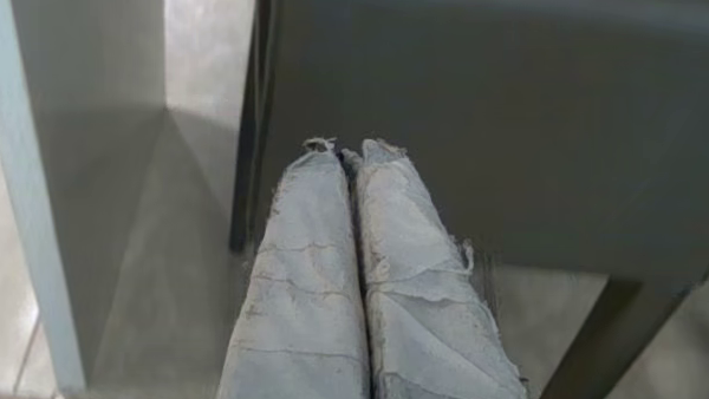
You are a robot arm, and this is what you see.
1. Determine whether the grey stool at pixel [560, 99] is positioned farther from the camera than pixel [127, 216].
No.
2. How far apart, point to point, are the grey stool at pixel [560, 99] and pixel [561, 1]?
7.2cm.
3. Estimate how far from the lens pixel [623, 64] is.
47.2cm.
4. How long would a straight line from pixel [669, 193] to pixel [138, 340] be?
77.3cm.
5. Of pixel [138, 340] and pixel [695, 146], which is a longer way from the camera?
Pixel [138, 340].
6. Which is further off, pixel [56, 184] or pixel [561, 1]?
Pixel [56, 184].
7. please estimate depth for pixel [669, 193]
56.3cm.
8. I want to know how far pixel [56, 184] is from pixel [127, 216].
42.0cm.
